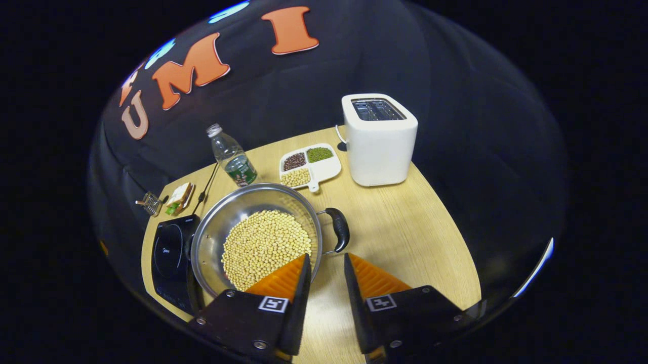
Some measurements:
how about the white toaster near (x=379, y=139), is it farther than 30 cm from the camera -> no
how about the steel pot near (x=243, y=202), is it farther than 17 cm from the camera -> yes
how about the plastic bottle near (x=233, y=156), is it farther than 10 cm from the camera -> yes
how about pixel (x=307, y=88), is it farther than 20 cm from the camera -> yes
